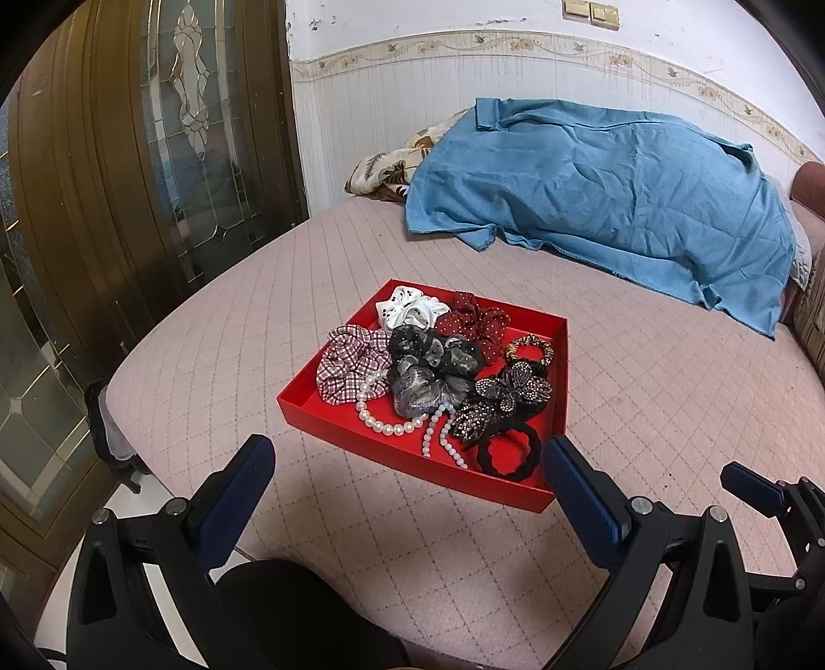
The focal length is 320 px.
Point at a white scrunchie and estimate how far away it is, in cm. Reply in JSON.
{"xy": [407, 308], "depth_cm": 34.3}
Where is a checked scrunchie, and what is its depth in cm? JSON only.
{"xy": [350, 366], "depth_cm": 29.6}
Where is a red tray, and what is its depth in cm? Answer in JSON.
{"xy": [412, 466], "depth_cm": 22.9}
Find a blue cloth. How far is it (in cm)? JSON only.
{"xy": [592, 190], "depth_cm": 50.3}
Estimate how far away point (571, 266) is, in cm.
54.2
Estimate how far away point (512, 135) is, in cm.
66.2
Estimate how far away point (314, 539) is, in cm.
20.3
